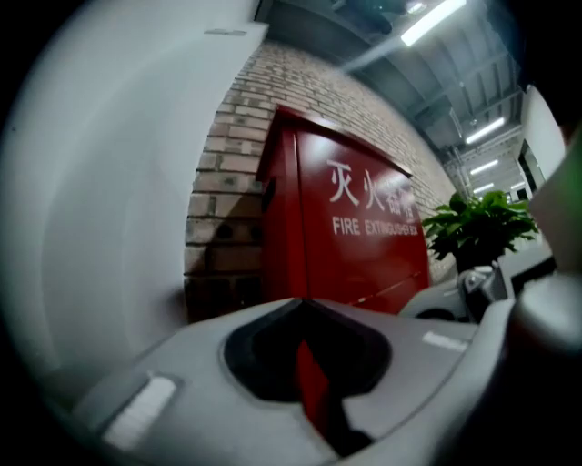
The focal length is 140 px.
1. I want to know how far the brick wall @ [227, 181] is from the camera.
0.307 meters
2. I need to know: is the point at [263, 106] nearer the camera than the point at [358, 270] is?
nope
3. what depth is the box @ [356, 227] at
0.158 meters
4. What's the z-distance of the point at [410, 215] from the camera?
0.236 meters
